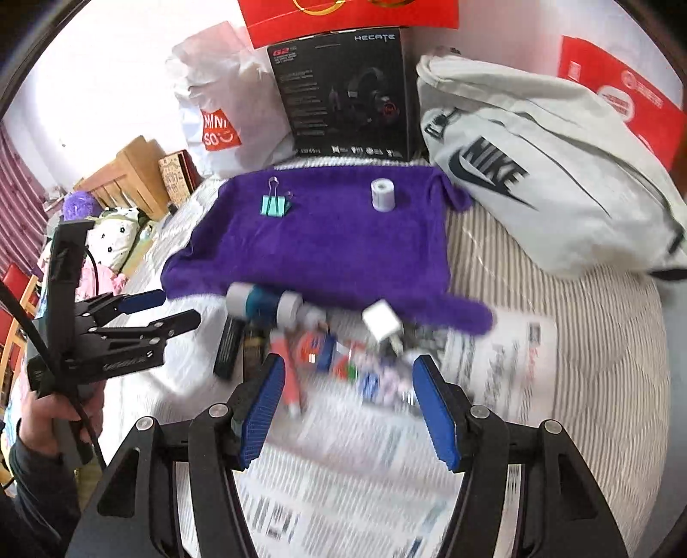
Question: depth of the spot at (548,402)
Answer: Looks like 0.175 meters.

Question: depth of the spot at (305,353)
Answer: Looks like 0.229 meters.

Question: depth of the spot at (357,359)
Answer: Looks like 0.202 meters.

